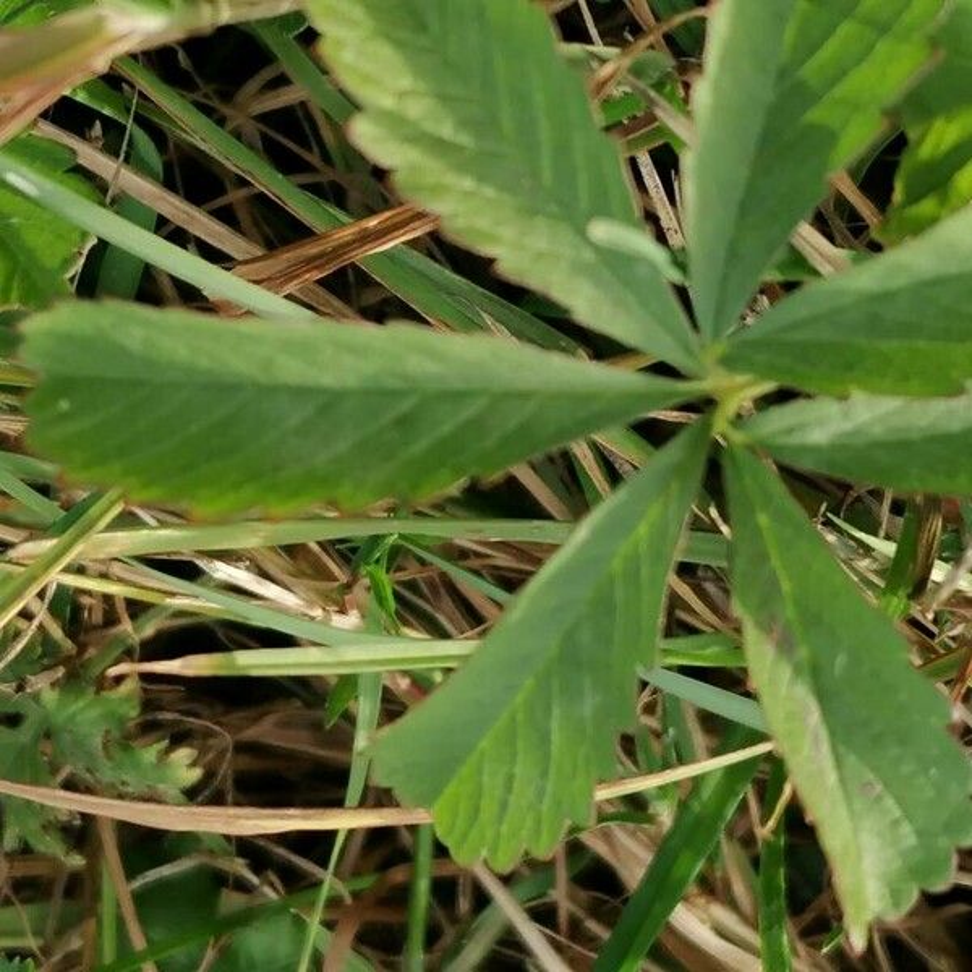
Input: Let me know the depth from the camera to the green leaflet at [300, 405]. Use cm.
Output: 15.5
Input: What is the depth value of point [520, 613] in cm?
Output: 15.9
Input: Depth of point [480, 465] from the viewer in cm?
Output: 15.6
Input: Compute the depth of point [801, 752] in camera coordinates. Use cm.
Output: 16.3
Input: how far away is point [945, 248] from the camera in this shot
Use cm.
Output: 15.8
